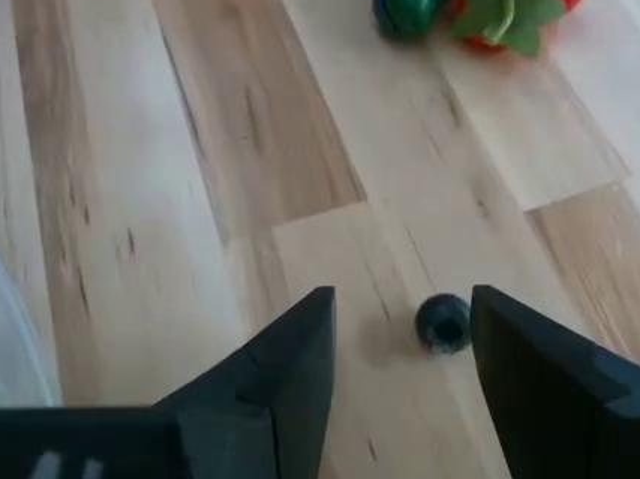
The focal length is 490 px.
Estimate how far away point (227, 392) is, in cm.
6.1
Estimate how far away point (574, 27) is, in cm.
19.1
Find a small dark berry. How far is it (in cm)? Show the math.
Pixel: (442, 324)
Edges: (442, 294), (442, 354)
Size in the image = 354 - 294 = 60 px
Actual size: about 1.5 cm
Distance from the camera = focal length * actual size / size in the image = 490 * 1.5 / 60 = 12.2 cm
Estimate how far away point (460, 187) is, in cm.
15.2
